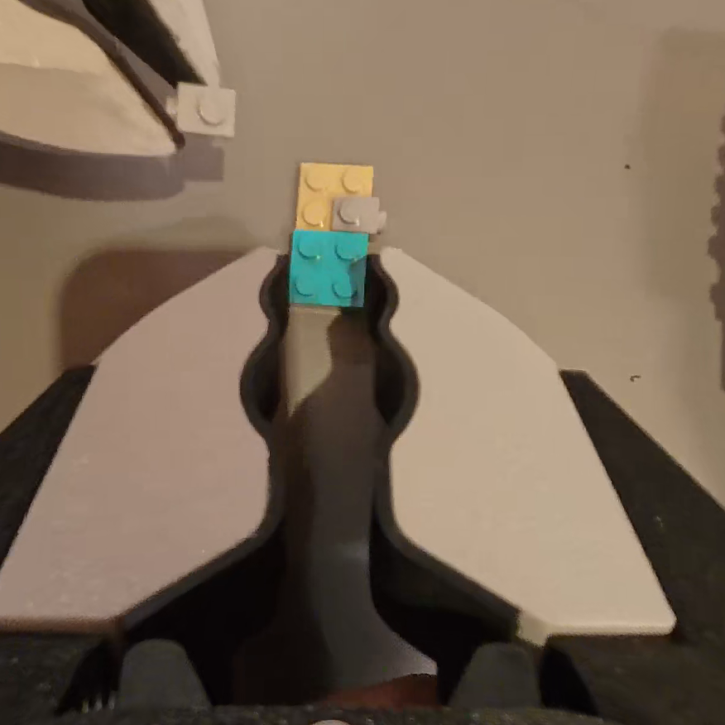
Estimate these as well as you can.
Does pixel (469, 639) lie farther from the camera than pixel (7, 318)? (Y/N)
N

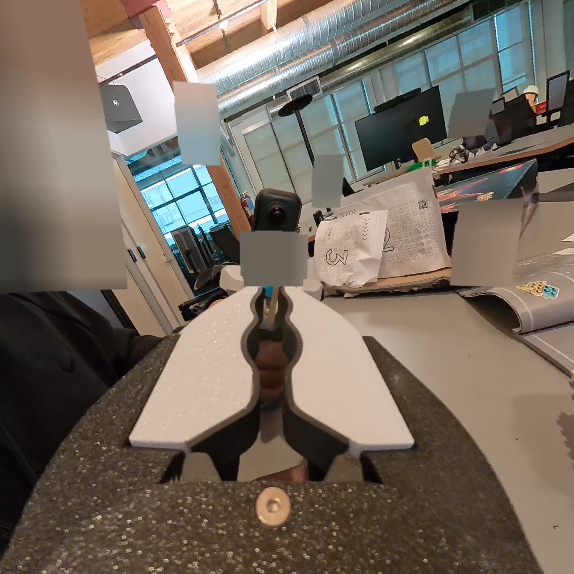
Does pixel (122, 452) lie farther from the camera than pixel (451, 6)? (Y/N)
N

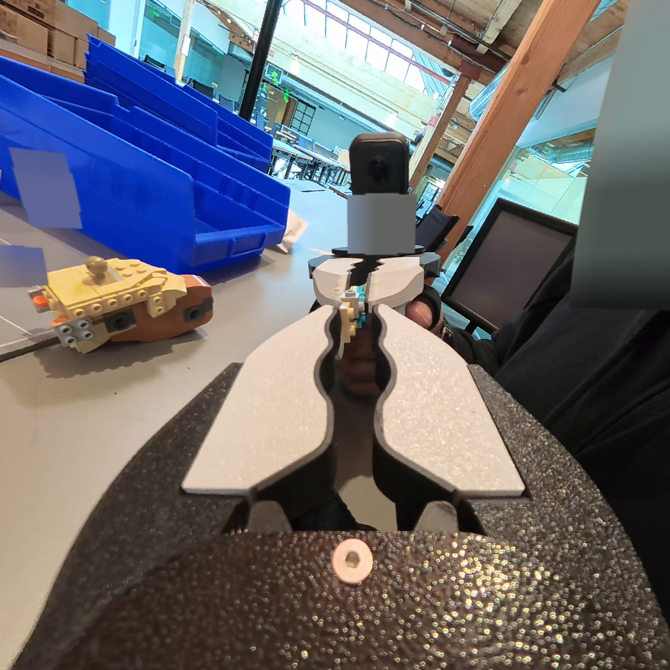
Does pixel (333, 321) lie farther from the camera than pixel (164, 331)? (Y/N)
N

